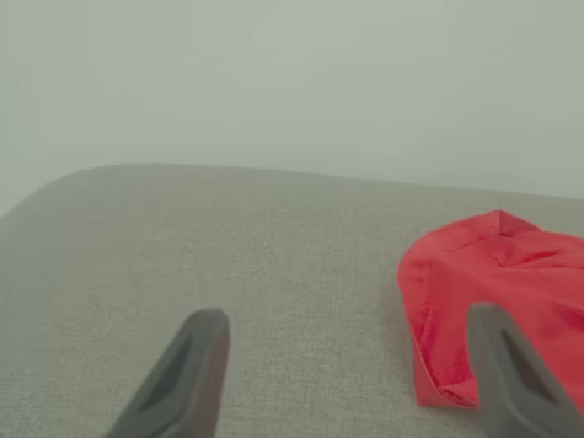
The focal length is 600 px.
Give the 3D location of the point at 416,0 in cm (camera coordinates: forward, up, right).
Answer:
(63.8, 22.5, 13.0)

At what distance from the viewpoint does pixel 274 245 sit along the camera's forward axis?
42.1cm

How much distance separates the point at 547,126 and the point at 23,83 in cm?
61.3

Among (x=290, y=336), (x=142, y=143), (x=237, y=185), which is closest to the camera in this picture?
(x=290, y=336)

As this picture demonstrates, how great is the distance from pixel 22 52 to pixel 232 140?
25.5 cm

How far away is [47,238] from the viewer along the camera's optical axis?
17.31 inches

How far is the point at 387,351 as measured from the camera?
0.32m

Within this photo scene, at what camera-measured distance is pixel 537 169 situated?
0.70 m

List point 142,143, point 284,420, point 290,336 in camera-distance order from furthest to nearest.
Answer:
point 142,143 → point 290,336 → point 284,420

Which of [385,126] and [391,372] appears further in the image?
[385,126]

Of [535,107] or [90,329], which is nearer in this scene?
[90,329]

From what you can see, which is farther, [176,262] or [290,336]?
[176,262]

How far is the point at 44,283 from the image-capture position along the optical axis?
1.275 ft

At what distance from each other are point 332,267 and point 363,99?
351 millimetres

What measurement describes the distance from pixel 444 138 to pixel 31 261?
1.534 feet

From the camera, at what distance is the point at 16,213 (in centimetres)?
49.4

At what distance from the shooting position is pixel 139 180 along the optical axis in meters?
0.53

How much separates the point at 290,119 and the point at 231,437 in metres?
0.50

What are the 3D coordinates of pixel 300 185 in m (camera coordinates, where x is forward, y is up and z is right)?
(0.512, 0.027, 0.008)

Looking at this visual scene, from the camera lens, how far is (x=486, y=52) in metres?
0.65

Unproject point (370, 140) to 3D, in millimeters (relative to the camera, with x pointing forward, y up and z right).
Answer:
(719, 91, 94)

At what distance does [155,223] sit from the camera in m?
0.45

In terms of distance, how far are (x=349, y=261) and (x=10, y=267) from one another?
0.22m
